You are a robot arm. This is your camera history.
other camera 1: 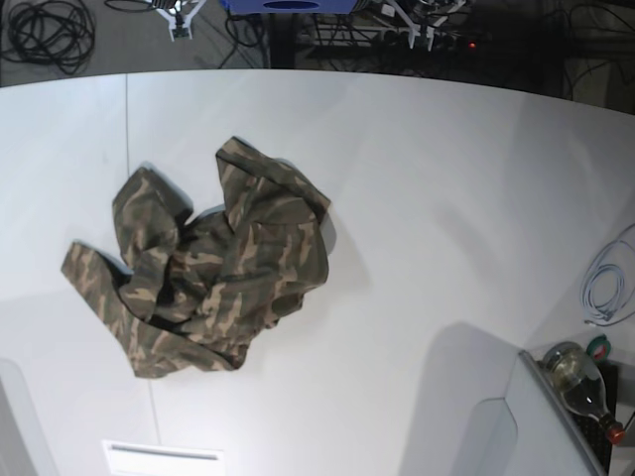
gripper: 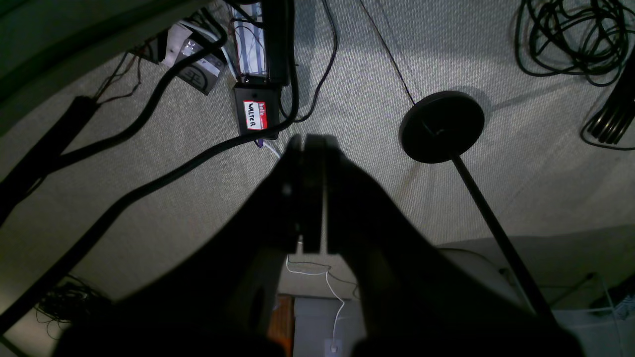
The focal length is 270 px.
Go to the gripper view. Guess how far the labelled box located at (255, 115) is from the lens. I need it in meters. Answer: Depth: 0.566 m.
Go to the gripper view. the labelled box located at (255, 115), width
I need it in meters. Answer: Roughly 0.086 m.
